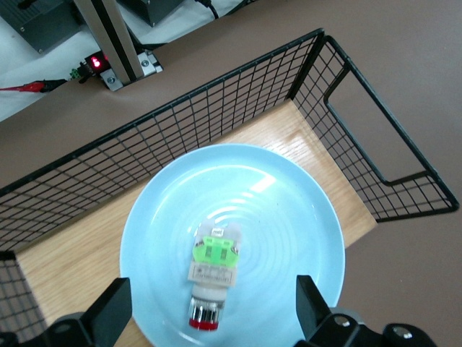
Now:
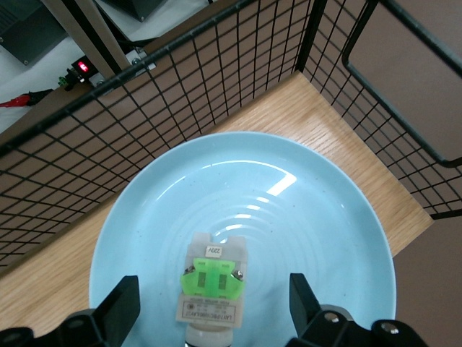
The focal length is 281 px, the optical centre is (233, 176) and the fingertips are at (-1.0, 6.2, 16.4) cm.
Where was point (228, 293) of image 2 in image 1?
[227, 262]
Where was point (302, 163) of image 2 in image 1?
[286, 172]
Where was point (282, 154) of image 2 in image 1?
[272, 164]
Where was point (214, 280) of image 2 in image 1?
[218, 253]
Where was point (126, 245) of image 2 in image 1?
[147, 224]
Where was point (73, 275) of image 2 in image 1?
[101, 244]
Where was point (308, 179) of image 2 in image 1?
[290, 185]
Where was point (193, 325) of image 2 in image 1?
[199, 284]
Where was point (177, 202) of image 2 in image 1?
[189, 193]
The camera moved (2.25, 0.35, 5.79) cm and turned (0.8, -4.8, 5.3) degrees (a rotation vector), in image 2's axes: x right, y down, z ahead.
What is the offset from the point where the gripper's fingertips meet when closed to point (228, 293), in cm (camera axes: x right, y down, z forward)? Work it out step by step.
Match in image 1: (227, 262)
Lens distortion: small
With the camera's turn undone = (227, 262) rotated by (-0.8, 4.8, -5.3) degrees = (259, 266)
Parallax in x = 259 − 228 = 31 px
Pixels from centre = 259 − 233 = 26 px
Depth = (focal length × move right − pixels from centre × move ahead) ÷ parallax = (281 × 2.25 − 26 × 5.79) ÷ 31 = (632.25 − 150.54) ÷ 31 = 481.71 ÷ 31 = 15.5 cm
Right of the camera = (x − centre x) × depth ÷ focal length = (228 − 233) × 15.5 ÷ 281 = -0.3 cm
Down from the camera = (y − centre y) × depth ÷ focal length = (293 − 176) × 15.5 ÷ 281 = 6.5 cm
Offset = (right, down, depth) − fingertips = (-0.3, 6.5, 15.5) − (-1.0, 6.2, 16.4) = (0.7, 0.3, -0.9) cm
Between the fingers? yes
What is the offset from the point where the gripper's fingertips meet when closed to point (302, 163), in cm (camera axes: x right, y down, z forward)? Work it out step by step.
Match in image 1: (286, 172)
Lens distortion: small
With the camera's turn undone = (286, 172) rotated by (-0.8, 4.8, -5.3) degrees = (310, 170)
Parallax in x = 310 − 302 = 8 px, too small to triangulate
Estimated depth ≈ 19.6 cm
Right of the camera = (x − centre x) × depth ÷ focal length = (302 − 233) × 19.6 ÷ 281 = 4.8 cm
Down from the camera = (y − centre y) × depth ÷ focal length = (163 − 176) × 19.6 ÷ 281 = -0.9 cm
Offset = (right, down, depth) − fingertips = (4.8, -0.9, 19.6) − (-1.0, 6.2, 16.4) = (5.8, -7.1, 3.2) cm
Between the fingers? no
